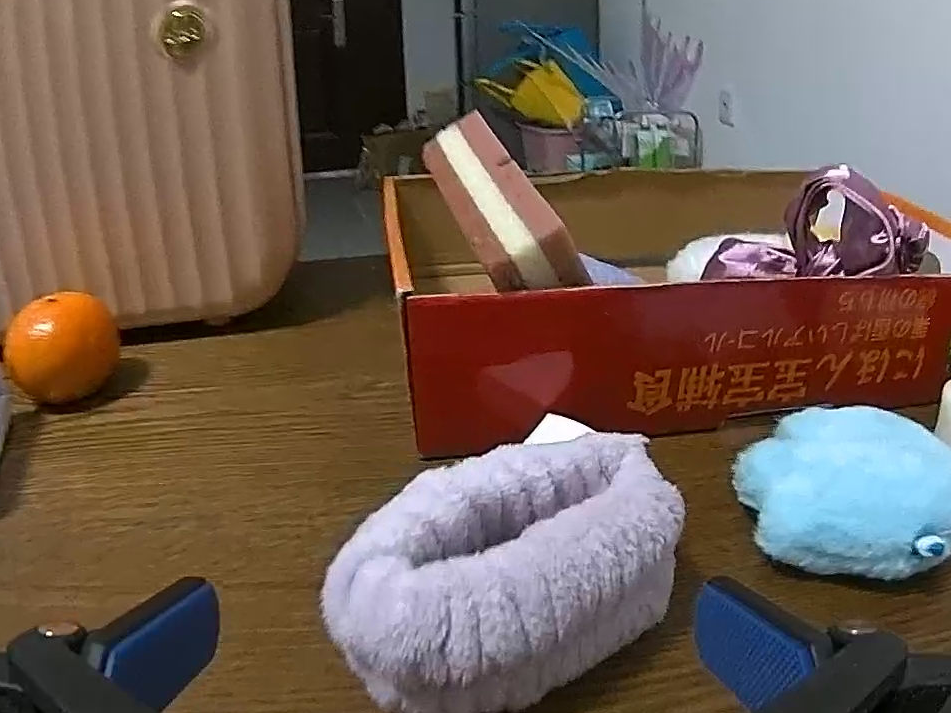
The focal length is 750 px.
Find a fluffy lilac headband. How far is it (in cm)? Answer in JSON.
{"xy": [504, 582], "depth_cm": 16.8}
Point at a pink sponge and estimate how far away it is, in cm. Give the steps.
Location: (504, 212)
Opposite edges: (464, 235), (539, 192)
Apparent size = √((539 − 464)² + (235 − 192)²) = 86 px
True size ≈ 3.3 cm
Distance = focal length × true size / apparent size = 750 × 3.3 / 86 = 28.8 cm
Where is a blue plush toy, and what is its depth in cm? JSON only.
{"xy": [859, 492], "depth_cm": 21.6}
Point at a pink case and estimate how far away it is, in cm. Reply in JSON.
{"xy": [64, 132], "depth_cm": 35.7}
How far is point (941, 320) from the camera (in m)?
0.300
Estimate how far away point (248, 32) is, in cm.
35.5
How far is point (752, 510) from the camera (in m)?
0.264
